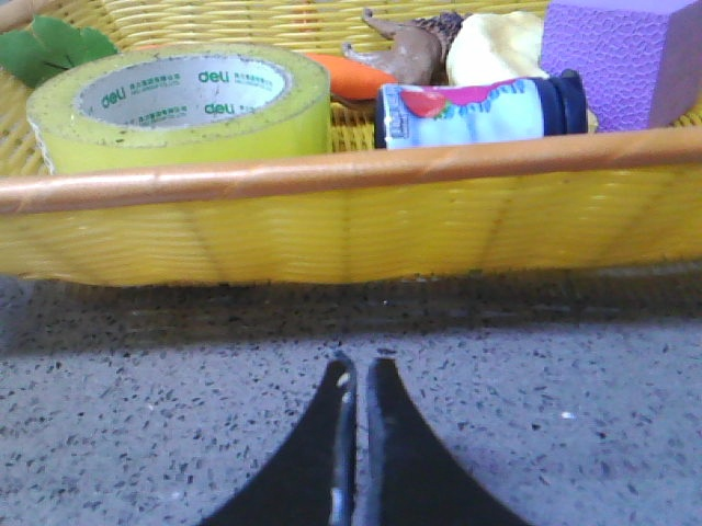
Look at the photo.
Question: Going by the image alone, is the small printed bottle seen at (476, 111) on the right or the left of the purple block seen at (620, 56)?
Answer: left

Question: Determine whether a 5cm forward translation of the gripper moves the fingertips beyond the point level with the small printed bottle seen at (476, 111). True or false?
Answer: false

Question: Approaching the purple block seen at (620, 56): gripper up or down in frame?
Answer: up

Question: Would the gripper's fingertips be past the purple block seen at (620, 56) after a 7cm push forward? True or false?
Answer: false

